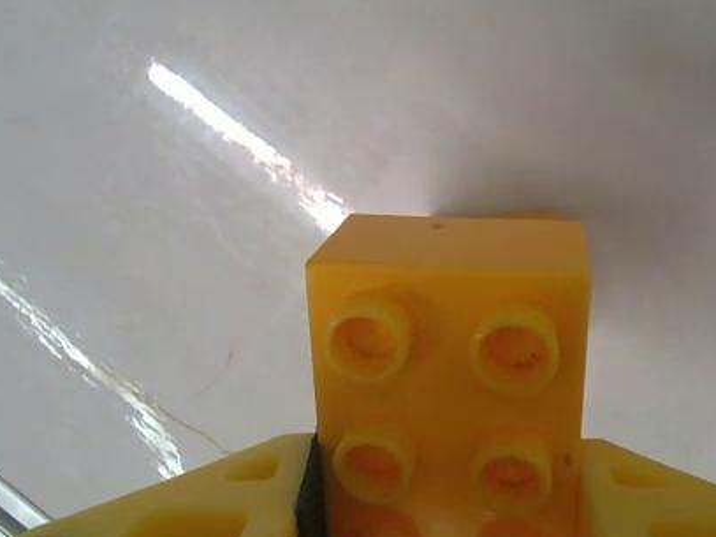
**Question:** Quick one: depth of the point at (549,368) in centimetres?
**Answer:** Its depth is about 7.2 centimeters.

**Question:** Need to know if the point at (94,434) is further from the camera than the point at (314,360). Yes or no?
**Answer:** Yes

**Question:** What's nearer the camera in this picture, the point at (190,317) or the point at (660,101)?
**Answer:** The nearer one is the point at (660,101).

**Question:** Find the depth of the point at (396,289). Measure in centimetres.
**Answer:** The point at (396,289) sits about 7.5 centimeters away.

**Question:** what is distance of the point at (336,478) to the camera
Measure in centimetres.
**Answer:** It's roughly 8.4 centimeters from the lens.

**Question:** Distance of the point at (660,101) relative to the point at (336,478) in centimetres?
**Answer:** I'd say 10.6 centimeters.

